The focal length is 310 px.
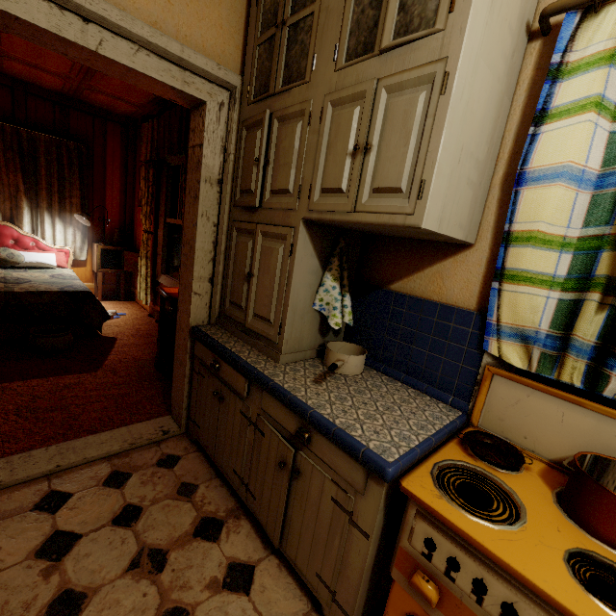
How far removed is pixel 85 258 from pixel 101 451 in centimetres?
421

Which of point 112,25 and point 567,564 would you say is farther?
point 112,25

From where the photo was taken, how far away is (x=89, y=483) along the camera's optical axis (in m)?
1.67

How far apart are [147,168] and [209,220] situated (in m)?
2.91

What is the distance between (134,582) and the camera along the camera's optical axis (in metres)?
1.25

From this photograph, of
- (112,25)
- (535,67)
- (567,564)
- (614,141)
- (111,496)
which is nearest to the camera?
(567,564)

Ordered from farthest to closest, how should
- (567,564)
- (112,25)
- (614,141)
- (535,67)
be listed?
(112,25)
(535,67)
(614,141)
(567,564)

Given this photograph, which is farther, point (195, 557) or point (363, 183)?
point (195, 557)

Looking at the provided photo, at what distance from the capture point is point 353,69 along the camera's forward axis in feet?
3.96

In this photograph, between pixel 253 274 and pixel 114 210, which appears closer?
pixel 253 274

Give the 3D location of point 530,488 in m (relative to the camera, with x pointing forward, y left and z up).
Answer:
(1.01, -0.73, -0.59)

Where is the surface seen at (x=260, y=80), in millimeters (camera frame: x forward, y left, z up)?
(1663, 257, 1229)

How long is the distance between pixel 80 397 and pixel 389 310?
244cm

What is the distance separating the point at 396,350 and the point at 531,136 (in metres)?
1.06

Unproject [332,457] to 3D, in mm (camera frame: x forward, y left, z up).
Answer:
(1130, -90, -549)

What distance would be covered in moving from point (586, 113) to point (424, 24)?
617 millimetres

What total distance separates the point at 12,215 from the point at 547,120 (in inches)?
234

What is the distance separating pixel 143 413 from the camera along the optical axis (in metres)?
2.33

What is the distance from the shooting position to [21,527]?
1388mm

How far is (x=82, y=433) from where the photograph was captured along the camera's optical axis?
2023 mm

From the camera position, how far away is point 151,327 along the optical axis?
4.18m

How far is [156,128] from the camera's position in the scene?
3.70 meters

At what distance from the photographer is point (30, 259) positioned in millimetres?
4168
